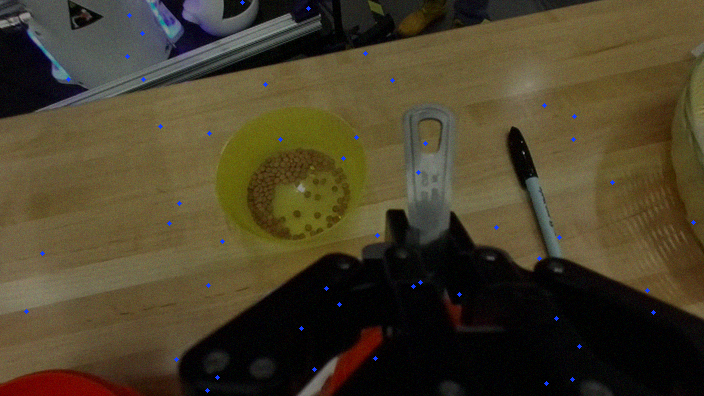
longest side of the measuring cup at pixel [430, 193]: 5.1cm
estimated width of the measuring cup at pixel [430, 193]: 1.7cm
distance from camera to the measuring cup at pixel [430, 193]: 14.8cm
